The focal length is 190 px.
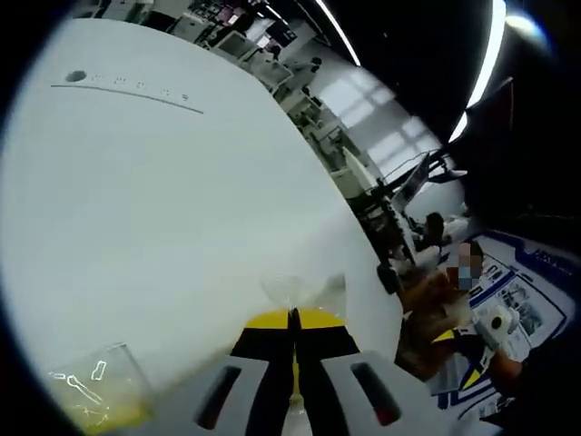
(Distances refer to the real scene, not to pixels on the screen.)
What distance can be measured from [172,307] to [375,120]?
4.97m

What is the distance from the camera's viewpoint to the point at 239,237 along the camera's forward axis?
0.19 meters

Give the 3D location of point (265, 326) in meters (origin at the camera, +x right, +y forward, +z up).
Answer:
(-0.014, 0.086, -0.054)

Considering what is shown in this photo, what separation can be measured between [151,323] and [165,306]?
18mm

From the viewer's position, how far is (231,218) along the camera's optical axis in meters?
0.20

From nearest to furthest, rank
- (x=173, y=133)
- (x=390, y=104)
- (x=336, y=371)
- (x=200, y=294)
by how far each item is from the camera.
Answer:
1. (x=336, y=371)
2. (x=200, y=294)
3. (x=173, y=133)
4. (x=390, y=104)

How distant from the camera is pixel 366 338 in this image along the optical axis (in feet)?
0.85

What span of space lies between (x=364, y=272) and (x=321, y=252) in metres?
0.16

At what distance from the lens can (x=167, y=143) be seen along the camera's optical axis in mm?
174

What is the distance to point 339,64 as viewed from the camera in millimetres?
4028

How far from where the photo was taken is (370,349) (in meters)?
0.25

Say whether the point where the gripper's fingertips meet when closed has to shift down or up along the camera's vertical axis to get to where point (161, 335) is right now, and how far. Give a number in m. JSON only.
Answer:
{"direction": "down", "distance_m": 0.027}

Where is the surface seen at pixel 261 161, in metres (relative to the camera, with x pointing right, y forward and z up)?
(-0.056, 0.322, 0.100)

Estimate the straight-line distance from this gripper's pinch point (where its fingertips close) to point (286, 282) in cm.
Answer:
8.7

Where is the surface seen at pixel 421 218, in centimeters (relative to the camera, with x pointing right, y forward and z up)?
(286.5, 364.4, 0.3)

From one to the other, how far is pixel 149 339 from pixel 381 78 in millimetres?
5649

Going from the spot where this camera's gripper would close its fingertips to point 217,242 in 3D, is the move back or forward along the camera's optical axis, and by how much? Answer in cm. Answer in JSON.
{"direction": "forward", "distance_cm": 4.5}

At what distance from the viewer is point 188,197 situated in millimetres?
167

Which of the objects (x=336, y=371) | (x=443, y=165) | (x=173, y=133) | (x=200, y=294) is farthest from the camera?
(x=443, y=165)

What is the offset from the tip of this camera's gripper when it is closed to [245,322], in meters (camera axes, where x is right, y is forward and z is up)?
(-0.039, 0.019, -0.039)

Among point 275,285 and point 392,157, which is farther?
point 392,157

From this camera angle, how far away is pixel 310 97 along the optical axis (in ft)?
12.62

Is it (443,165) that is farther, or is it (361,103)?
(361,103)

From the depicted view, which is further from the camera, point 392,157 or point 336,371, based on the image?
point 392,157

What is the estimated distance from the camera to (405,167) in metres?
3.67

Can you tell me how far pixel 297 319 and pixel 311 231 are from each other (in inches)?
8.85

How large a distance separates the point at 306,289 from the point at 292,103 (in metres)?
4.18
